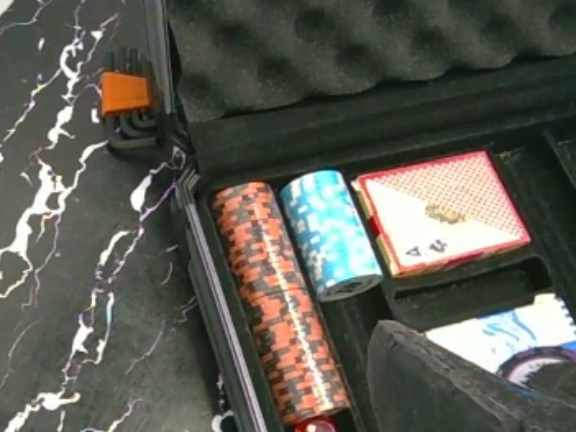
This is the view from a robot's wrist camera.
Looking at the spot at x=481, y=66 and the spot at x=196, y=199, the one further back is the spot at x=481, y=66.
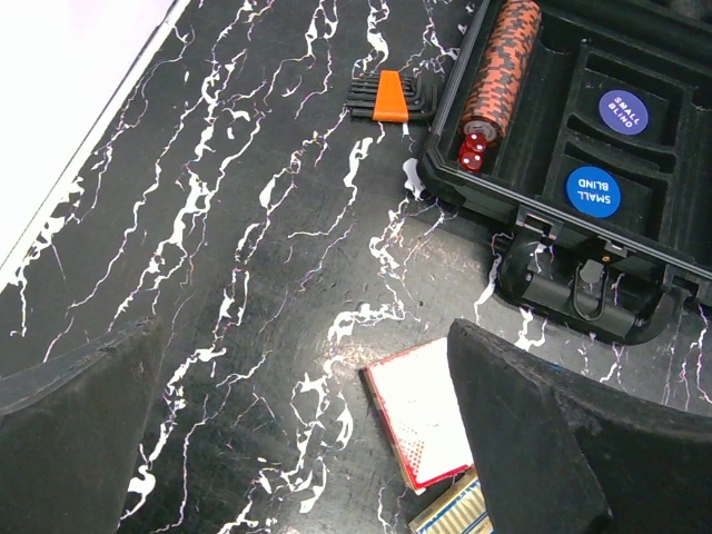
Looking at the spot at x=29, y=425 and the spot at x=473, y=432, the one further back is the spot at x=473, y=432.
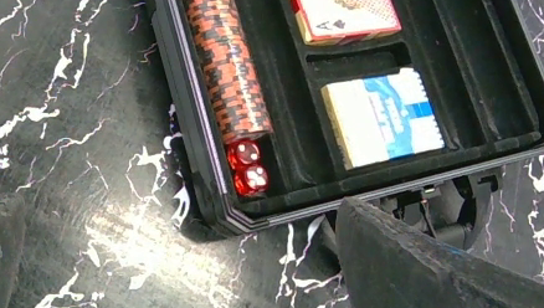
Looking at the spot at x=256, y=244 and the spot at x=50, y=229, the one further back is the spot at x=256, y=244.
